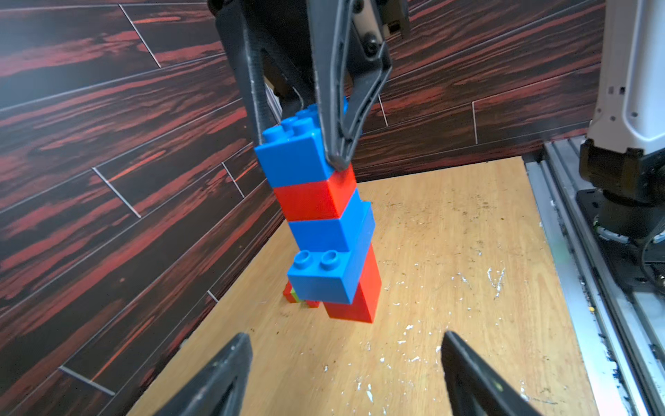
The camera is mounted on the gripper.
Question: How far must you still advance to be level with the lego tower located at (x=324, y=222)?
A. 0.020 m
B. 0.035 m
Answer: B

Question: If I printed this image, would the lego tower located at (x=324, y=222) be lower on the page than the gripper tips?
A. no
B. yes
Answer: A

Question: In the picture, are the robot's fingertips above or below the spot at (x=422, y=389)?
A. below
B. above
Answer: B

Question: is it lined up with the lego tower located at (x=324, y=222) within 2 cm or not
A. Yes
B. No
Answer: B

